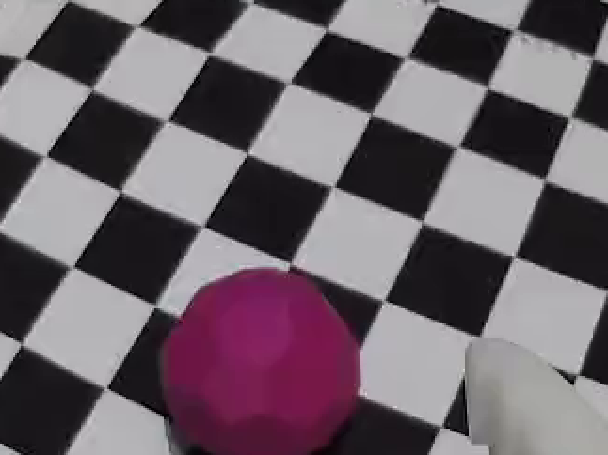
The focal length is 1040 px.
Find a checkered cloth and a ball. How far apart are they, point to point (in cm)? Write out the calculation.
Checkered cloth: at (268, 34), depth ≈ 23.6 cm
Ball: at (260, 367), depth ≈ 15.8 cm
Offset in the image plane ≈ 6.4 cm
Depth offset = 23.6 - 15.8 = 7.8 cm
Total distance = √(offset in the image plane² + depth offset²) = √(6.4² + 7.8²) = 10.1 cm
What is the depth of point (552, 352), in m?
0.194
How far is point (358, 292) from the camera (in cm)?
20.0
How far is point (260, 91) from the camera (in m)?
0.227
